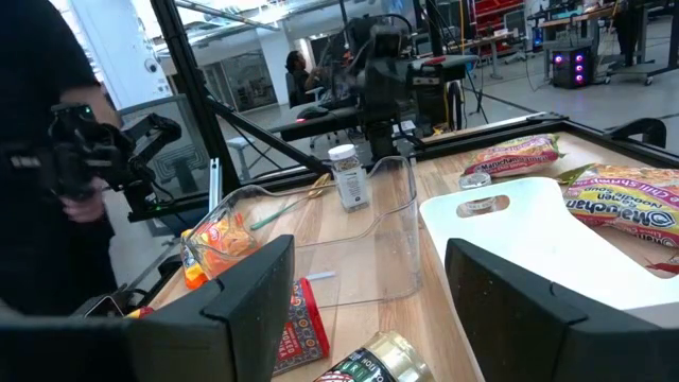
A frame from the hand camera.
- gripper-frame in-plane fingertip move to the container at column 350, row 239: right: 4 mm and down: 185 mm
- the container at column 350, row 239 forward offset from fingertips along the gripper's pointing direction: 353 mm
